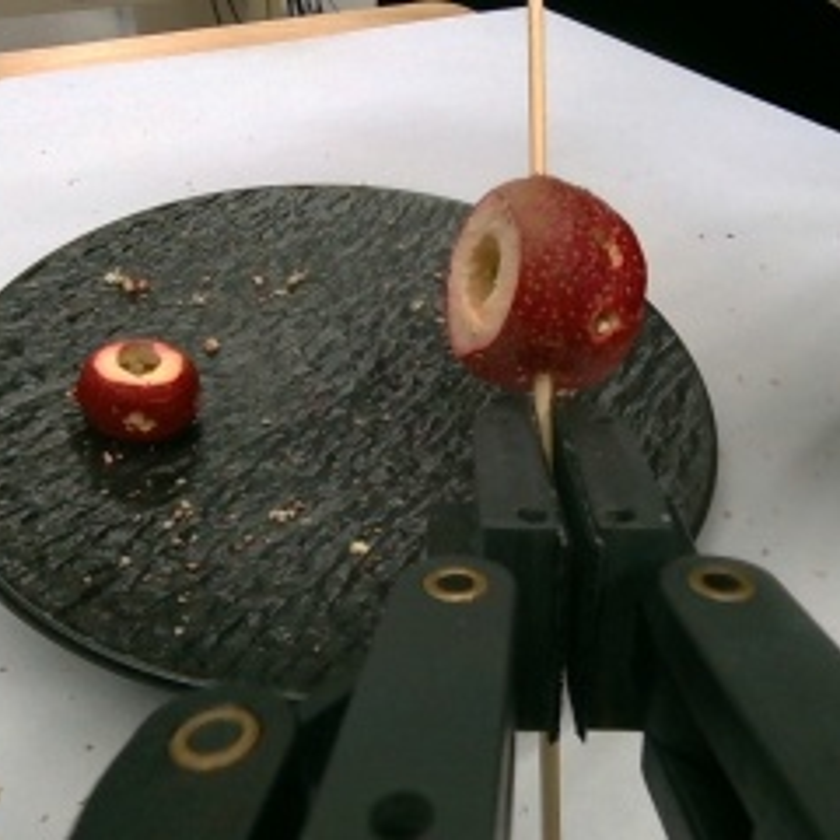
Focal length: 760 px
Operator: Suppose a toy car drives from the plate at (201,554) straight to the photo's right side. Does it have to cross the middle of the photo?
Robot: yes
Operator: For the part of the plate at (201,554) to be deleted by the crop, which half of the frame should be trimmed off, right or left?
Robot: left
